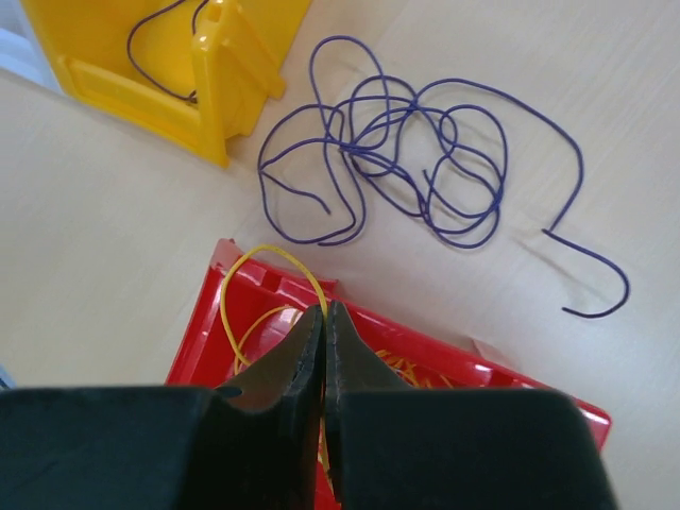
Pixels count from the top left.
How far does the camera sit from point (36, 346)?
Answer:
11.3 in
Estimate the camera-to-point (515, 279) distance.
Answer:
8.3 in
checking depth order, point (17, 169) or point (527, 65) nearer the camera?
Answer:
point (527, 65)
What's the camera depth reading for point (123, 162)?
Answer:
10.9 in
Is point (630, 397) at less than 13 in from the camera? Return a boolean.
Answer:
true
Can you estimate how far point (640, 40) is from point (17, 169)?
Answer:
15.5 in
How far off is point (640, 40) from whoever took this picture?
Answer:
8.0 in
